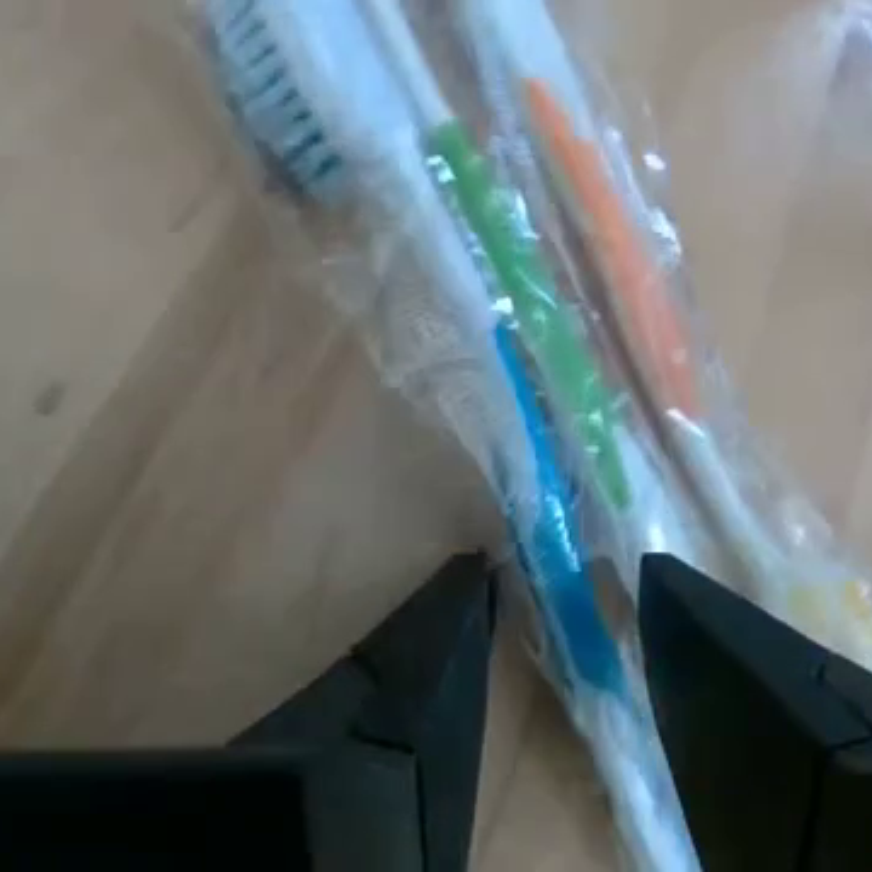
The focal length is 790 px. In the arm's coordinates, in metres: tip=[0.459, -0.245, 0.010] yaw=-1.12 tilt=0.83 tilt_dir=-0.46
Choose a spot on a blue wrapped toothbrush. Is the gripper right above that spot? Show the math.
Blue wrapped toothbrush: pixel (536, 524)
Spot straight below the gripper: (556, 580)
Error right in the image ~ -0.003 m
Error up in the image ~ 0.008 m
Image right, in the arm's axes = (cos(yaw), sin(yaw)) = (cos(-1.12), sin(-1.12)) = (0.436, -0.900)
Image up, in the arm's axes = (-sin(yaw), cos(yaw)) = (0.900, 0.436)
Move = error right * image right + error up * image up = -0.003 * (0.436, -0.900) + 0.008 * (0.900, 0.436) = (0.006, 0.006) m
Target = tip + move = (0.459, -0.245) + (0.006, 0.006) = (0.465, -0.239) m
Length of the move = sqrt(0.006**2 + 0.006**2) = 0.008 m
Lined up (within 0.02 m)? 0.008 < 0.02, so yes
